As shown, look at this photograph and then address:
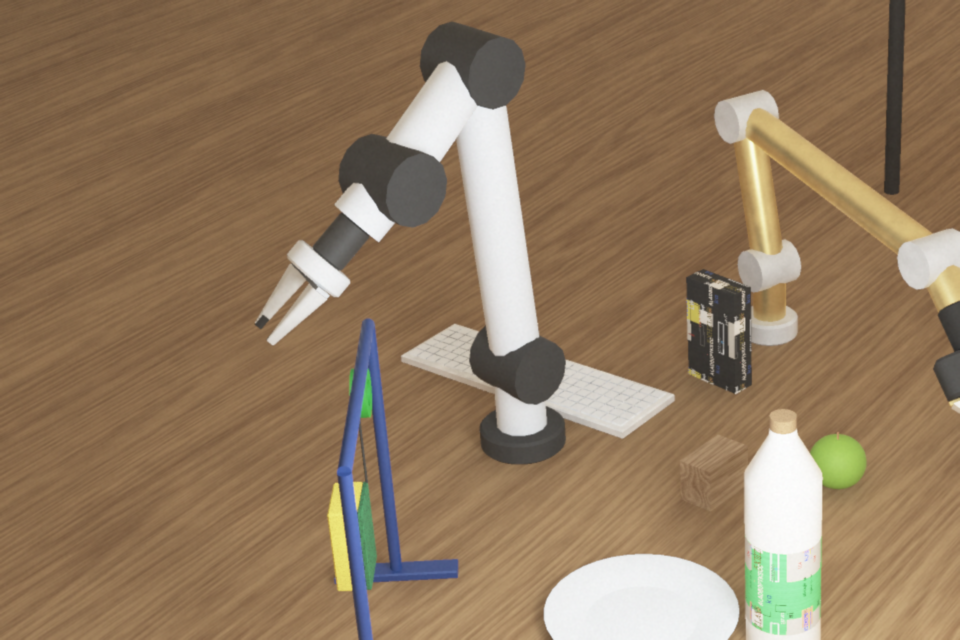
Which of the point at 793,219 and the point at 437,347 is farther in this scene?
the point at 793,219

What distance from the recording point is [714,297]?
2665 millimetres

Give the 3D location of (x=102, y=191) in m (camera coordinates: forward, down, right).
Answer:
(3.621, -0.257, -0.755)

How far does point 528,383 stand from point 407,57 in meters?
1.859

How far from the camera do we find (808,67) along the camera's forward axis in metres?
3.958

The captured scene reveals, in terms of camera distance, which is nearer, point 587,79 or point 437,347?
point 437,347

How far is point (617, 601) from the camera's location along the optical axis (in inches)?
88.95

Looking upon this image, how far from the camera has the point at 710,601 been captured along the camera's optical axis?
223.4 cm

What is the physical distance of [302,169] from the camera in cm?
364.6

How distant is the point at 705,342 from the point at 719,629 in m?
0.638

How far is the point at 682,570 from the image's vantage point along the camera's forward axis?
7.516 feet

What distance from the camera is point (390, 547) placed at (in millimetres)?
2325

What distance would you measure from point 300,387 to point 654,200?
879 mm

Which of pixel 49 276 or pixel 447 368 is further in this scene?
pixel 49 276

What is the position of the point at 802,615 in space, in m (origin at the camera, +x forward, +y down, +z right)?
(2.105, 0.344, 0.375)

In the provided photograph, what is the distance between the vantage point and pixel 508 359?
2512 millimetres

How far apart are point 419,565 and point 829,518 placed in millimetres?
546
